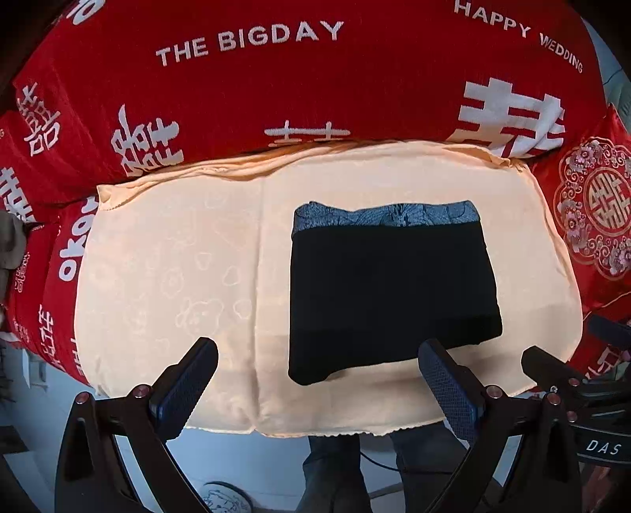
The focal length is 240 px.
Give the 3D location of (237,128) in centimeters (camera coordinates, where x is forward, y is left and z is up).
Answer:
(37.1, 14.3, 25.3)

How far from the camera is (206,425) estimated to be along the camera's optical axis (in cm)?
32.6

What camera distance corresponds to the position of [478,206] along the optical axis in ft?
1.282

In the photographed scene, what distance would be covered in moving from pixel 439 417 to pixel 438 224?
0.317m

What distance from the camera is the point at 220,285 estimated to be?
0.383m

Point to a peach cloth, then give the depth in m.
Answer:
(178, 276), 0.383 m

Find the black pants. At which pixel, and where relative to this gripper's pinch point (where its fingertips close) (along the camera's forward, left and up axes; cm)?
(391,292), offset (14.6, -8.8, 0.6)

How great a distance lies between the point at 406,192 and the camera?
0.407m

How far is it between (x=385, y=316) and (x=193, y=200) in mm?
411

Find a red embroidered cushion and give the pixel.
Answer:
(592, 205)

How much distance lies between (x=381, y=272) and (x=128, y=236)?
19.90 inches

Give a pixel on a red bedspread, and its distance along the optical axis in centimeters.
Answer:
(276, 87), 31.0 centimeters

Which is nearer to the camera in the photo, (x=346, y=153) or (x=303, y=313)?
(x=303, y=313)

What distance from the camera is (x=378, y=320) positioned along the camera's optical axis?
271 mm

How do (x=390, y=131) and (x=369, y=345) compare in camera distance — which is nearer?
(x=369, y=345)

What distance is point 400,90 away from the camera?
12.31 inches

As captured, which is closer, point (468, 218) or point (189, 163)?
point (468, 218)

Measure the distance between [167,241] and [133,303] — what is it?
0.462 feet

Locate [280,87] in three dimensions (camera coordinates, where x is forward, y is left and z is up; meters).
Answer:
(0.311, 0.057, 0.291)

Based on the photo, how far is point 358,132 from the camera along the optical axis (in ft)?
1.305

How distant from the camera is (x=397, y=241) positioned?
293mm
